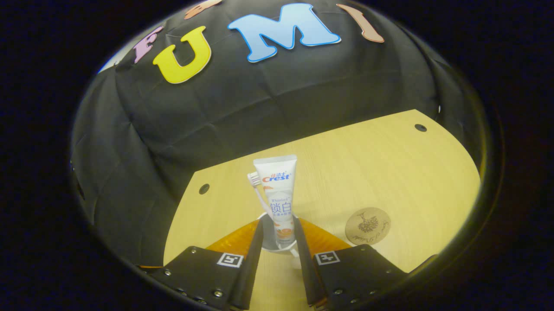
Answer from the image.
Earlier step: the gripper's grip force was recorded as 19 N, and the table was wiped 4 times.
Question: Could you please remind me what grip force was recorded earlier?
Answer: 19 N

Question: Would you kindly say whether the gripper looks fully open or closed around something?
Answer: Closed around something

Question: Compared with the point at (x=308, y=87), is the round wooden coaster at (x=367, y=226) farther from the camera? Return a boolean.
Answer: false

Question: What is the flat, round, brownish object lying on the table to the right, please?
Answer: A round coaster

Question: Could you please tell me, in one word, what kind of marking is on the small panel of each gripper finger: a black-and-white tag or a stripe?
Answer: Tag

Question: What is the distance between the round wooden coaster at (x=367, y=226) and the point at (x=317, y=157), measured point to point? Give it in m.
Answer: ~0.266 meters

